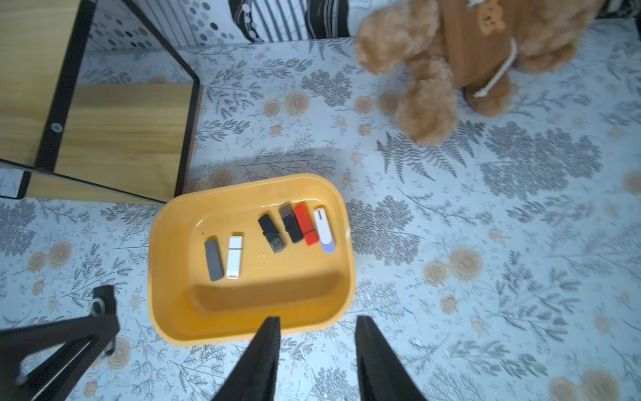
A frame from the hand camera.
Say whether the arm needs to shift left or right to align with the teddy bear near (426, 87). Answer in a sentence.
In the photo, the teddy bear near (426, 87) is found to the right of the gripper.

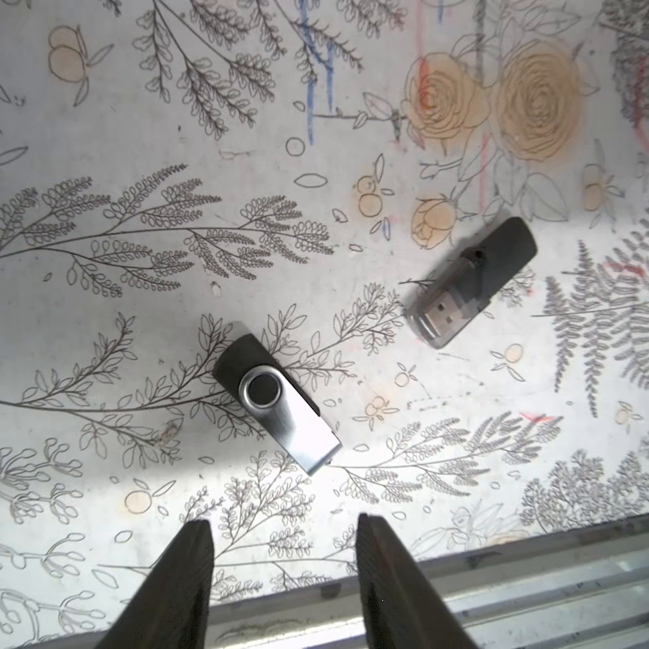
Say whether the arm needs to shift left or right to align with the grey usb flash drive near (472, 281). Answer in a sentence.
In the photo, the grey usb flash drive near (472, 281) is found to the right of the gripper.

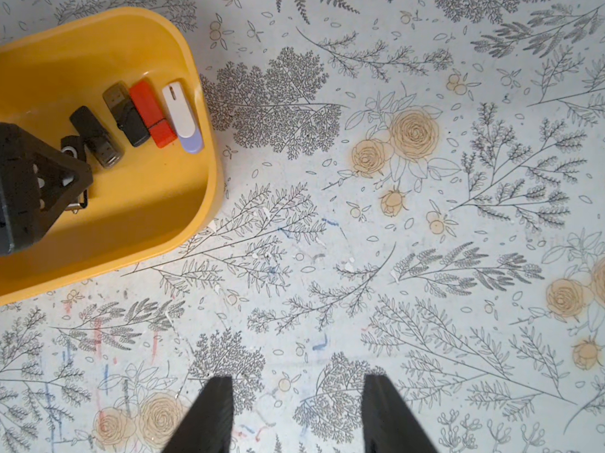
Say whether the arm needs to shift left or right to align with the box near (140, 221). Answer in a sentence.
In the photo, the box near (140, 221) is found to the left of the gripper.

